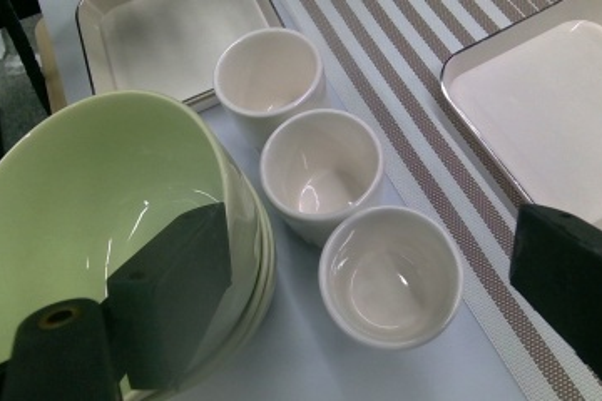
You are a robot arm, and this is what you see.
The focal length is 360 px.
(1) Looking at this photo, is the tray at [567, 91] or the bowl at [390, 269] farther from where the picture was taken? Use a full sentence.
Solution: From the camera's viewpoint, the farther of the tray at [567, 91] and the bowl at [390, 269] is the tray.
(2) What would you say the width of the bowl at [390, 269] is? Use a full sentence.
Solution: The real-world width of the bowl at [390, 269] is close to 0.061m.
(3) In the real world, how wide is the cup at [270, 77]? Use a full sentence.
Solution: The physical width of the cup at [270, 77] comes out to 0.061m.
